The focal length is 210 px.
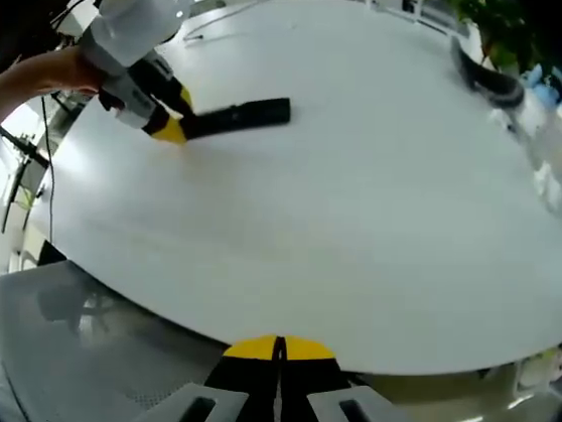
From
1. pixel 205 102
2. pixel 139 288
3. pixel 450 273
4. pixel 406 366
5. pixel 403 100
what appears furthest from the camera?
pixel 205 102

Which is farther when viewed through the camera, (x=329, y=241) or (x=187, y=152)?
(x=187, y=152)

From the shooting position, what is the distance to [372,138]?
0.197 m

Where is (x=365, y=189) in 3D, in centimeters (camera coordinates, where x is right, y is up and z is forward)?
(7.3, 2.0, 17.6)

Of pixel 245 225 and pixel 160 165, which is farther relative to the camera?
pixel 160 165

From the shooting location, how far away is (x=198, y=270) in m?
0.168

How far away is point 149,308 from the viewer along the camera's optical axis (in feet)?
0.521

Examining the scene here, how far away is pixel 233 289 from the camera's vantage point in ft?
0.519

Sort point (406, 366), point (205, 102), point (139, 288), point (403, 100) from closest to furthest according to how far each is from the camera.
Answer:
point (406, 366) < point (139, 288) < point (403, 100) < point (205, 102)

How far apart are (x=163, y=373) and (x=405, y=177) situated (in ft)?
0.951

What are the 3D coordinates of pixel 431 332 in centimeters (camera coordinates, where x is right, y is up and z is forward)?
(12.4, -9.4, 11.9)

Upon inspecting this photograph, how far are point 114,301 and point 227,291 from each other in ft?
0.477

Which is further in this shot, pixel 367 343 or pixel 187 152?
pixel 187 152

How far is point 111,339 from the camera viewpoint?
0.481ft

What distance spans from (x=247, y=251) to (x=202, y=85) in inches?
11.21

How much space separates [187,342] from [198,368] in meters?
0.025

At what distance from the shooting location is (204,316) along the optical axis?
0.152 m

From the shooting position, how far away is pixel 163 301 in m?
0.161

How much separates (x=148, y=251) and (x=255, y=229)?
0.115 m

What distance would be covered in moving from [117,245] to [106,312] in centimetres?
8.2

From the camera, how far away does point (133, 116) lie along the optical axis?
146 millimetres

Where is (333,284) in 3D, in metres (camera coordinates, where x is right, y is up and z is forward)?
(0.040, -0.054, 0.149)

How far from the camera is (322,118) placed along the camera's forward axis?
21.6 cm
